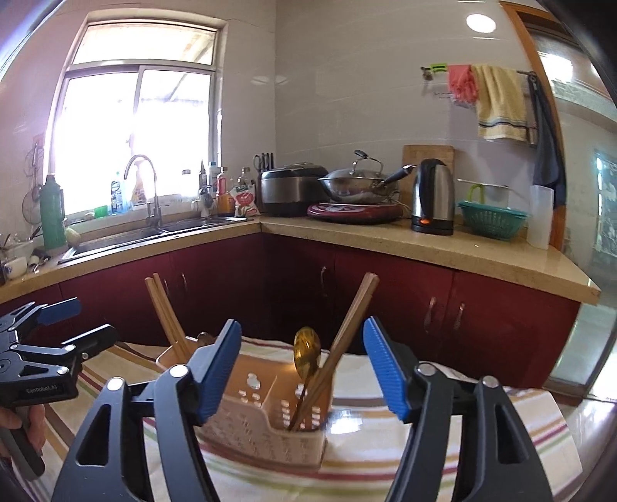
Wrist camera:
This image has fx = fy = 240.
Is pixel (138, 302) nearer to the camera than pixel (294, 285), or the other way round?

Pixel (138, 302).

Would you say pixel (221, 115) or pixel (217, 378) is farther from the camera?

Pixel (221, 115).

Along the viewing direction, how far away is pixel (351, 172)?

79.0 centimetres.

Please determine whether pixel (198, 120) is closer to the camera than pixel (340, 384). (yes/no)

No.

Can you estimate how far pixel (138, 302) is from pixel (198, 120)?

125.3 centimetres.

